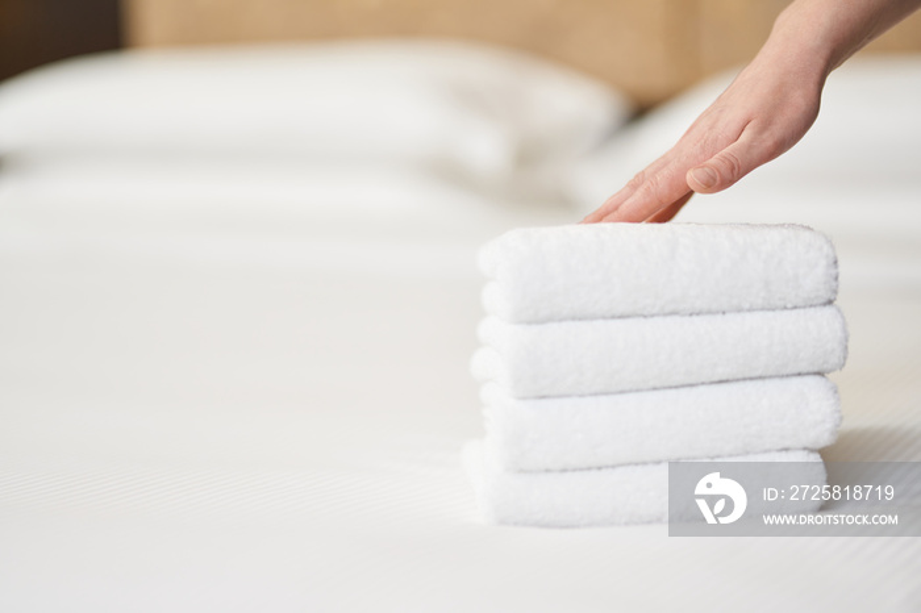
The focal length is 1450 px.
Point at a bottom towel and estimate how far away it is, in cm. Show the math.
Pixel: (605, 491)
Edge pixels: (476, 496), (824, 483)
Span in the image = √((824 − 476)² + (496 − 483)²) = 348 px
Physical span ≈ 21.0 cm
Distance = focal length × physical span ÷ span in the image = 1450 × 21.0 ÷ 348 = 87.5 cm
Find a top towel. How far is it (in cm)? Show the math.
Pixel: (655, 270)
Edge pixels: (487, 275), (837, 265)
Span in the image = √((837 − 487)² + (275 − 265)²) = 350 px
Physical span ≈ 20.7 cm
Distance = focal length × physical span ÷ span in the image = 1450 × 20.7 ÷ 350 = 85.8 cm
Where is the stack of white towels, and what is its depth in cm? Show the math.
Pixel: (649, 363)
Edge pixels: (465, 450), (836, 295)
Span in the image = √((836 − 465)² + (450 − 295)²) = 402 px
Physical span ≈ 24.0 cm
Distance = focal length × physical span ÷ span in the image = 1450 × 24.0 ÷ 402 = 86.6 cm
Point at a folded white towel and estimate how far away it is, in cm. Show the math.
Pixel: (658, 350)
Edge pixels: (471, 363), (845, 340)
Span in the image = √((845 − 471)² + (363 − 340)²) = 375 px
Physical span ≈ 22.2 cm
Distance = focal length × physical span ÷ span in the image = 1450 × 22.2 ÷ 375 = 85.8 cm
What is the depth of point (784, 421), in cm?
87.7
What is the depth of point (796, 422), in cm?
88.0
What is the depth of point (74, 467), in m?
1.008
